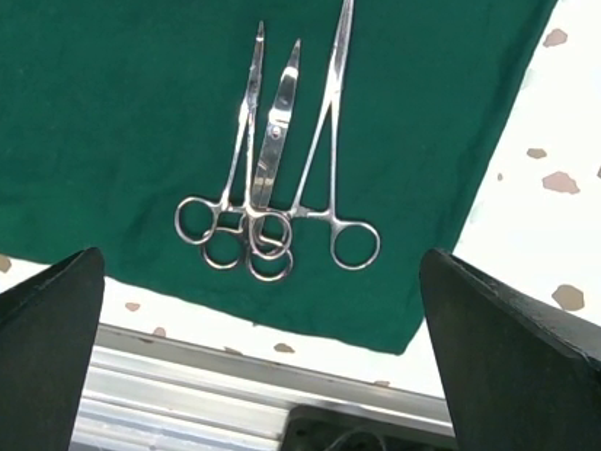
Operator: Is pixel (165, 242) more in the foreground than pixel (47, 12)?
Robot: No.
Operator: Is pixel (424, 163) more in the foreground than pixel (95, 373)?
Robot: Yes.
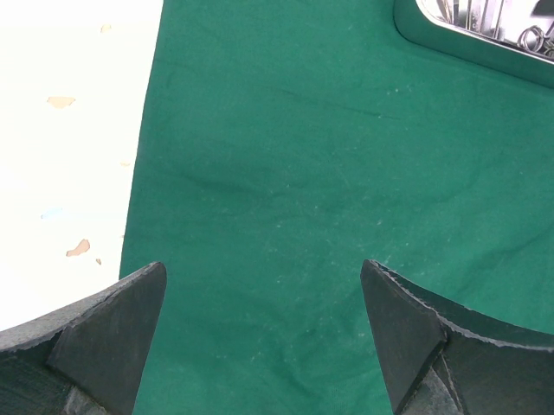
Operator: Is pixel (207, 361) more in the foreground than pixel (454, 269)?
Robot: Yes.
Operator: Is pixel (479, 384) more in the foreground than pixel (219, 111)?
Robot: Yes.
